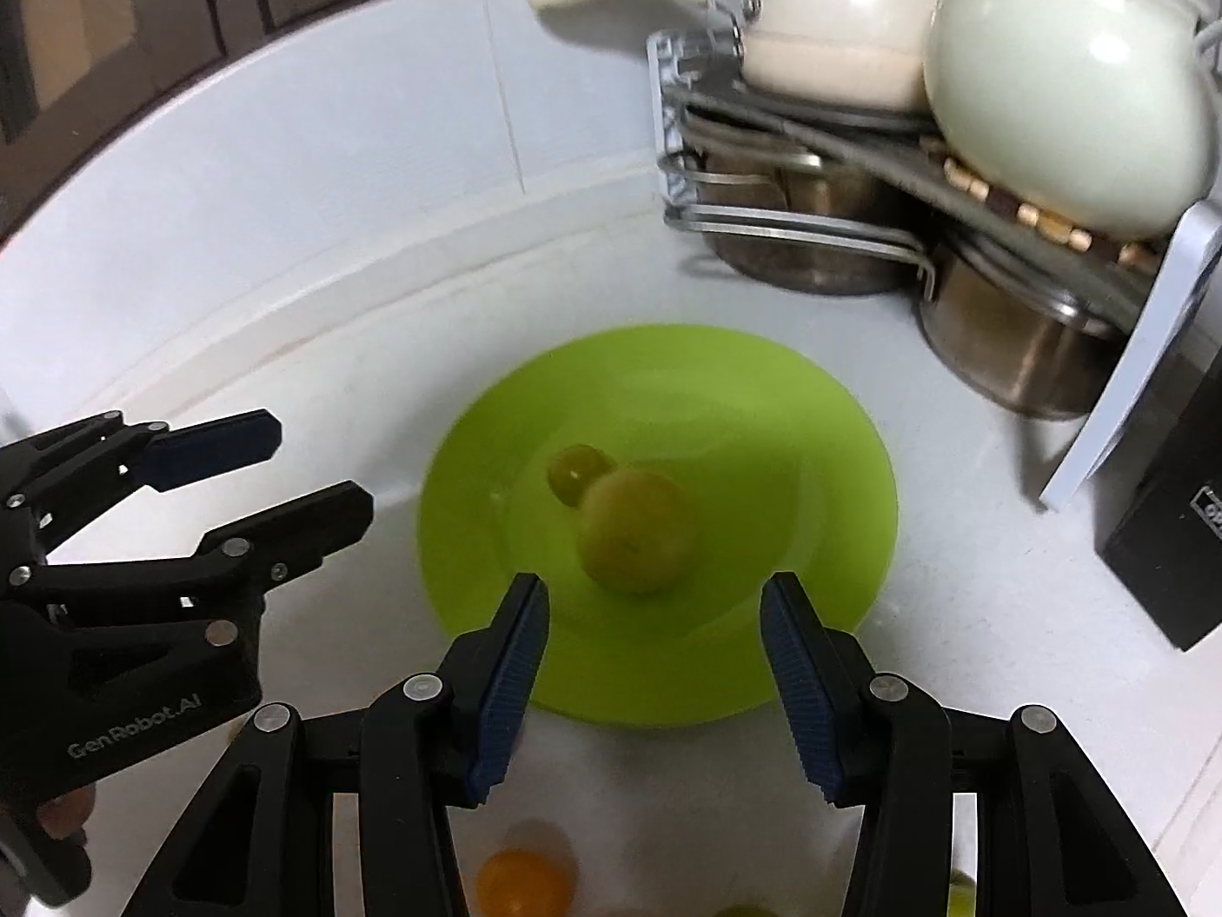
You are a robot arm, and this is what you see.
**Of the statements the larger yellow-green fruit near <639, 527> is nearer or the small fruit near <533, 884> is nearer, regarding closeness to the lens, which one is an error?**
the larger yellow-green fruit is nearer

**Which wording, closer to or farther from, turns 'the larger yellow-green fruit near <639, 527> is ___ the lens than the small fruit near <533, 884>' into a correct statement?**
farther from

